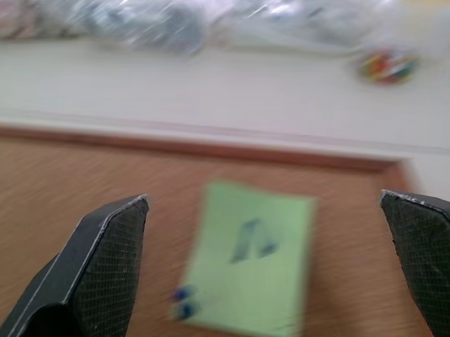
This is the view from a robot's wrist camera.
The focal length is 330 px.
Tell me if the green note would slide into a 2 cm opening without touching the sides. (Y/N) Answer: N
Estimate how far from the lens the green note is. Report lengths in cm. Leave out the unit. Answer: 15.6
